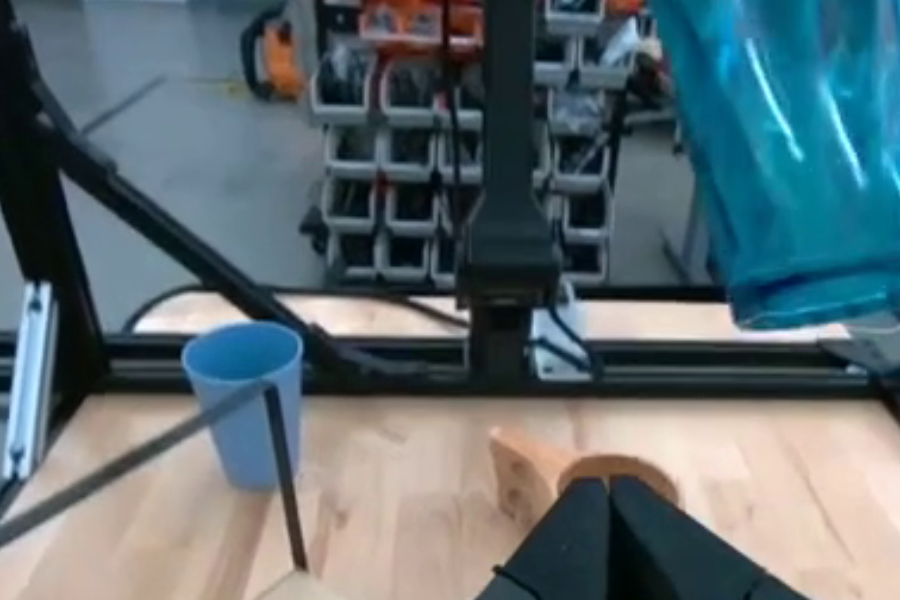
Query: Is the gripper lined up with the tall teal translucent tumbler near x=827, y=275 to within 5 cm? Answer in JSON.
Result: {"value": false}
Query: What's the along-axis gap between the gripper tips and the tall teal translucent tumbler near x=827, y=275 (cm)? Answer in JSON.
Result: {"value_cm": 14.0}
